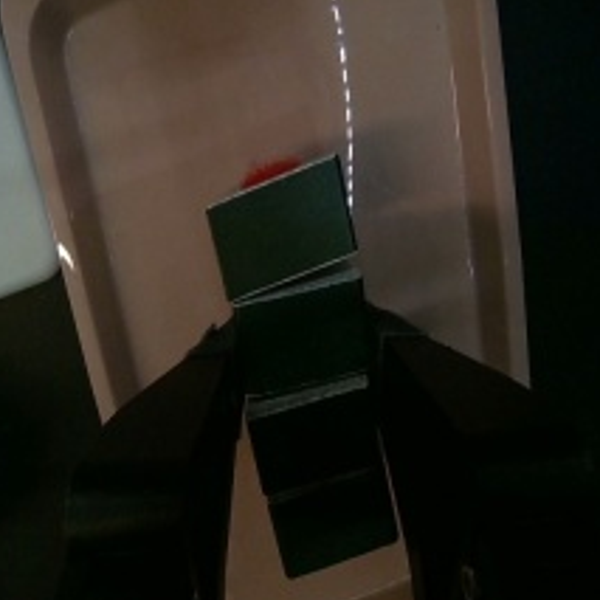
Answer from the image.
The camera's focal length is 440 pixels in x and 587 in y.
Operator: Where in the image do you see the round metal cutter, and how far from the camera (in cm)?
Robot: No round metal cutter in view, so I can't say.
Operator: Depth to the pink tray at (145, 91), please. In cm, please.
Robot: Roughly 14.4 centimetres.
